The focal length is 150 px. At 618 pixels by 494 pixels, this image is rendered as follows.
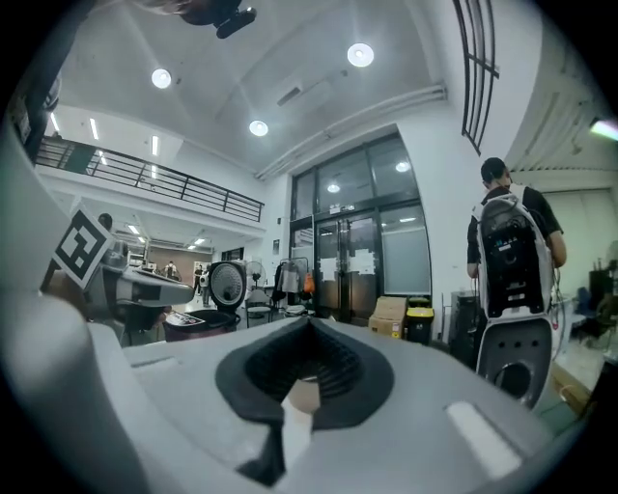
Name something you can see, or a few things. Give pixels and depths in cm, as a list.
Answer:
- cooker (205, 321): 45.5 cm

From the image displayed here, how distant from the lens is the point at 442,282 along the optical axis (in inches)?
69.78

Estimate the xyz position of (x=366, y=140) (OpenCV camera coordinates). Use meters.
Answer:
(1.415, -2.760, 3.105)

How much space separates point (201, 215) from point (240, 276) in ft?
11.849

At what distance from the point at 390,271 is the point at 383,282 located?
0.794 ft

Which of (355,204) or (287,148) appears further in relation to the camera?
(287,148)

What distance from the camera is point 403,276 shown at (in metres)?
2.425

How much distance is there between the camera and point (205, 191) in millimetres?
3470

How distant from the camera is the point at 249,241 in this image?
5.172m

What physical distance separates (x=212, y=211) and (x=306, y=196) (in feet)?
8.819

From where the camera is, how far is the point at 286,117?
292.9 centimetres

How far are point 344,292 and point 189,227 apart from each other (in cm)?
449.0

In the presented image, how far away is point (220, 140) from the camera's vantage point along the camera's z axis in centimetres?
333.4

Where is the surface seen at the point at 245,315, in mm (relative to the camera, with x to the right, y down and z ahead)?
(-1667, 1714, 3346)

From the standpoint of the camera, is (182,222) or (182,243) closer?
(182,222)

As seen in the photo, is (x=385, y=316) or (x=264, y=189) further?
(x=264, y=189)

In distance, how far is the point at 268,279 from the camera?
165.35 inches

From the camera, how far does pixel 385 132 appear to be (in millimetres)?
2777
